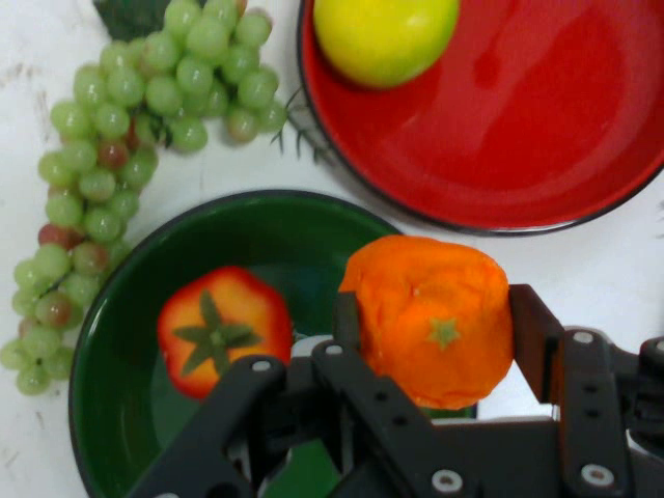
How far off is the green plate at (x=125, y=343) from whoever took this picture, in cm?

~36.4 centimetres

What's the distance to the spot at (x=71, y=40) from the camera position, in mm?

~418 millimetres

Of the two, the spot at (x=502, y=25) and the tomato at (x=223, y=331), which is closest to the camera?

The tomato at (x=223, y=331)

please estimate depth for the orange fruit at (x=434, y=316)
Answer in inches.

~7.1 inches

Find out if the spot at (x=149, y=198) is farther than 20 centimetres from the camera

Yes

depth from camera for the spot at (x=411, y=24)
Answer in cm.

~33.8 centimetres

